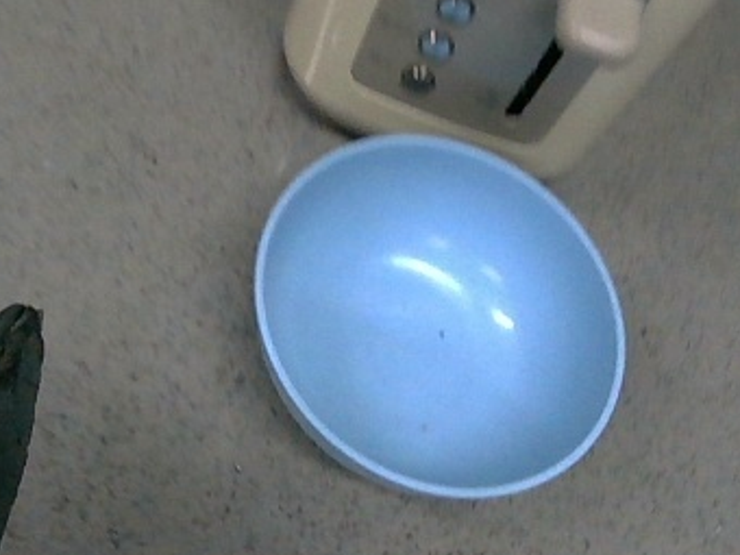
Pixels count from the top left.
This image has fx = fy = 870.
fingers to the blue bowl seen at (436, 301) how far
(in millimeters) Answer in a sentence. Measured from the fingertips, the blue bowl is 261 mm away.
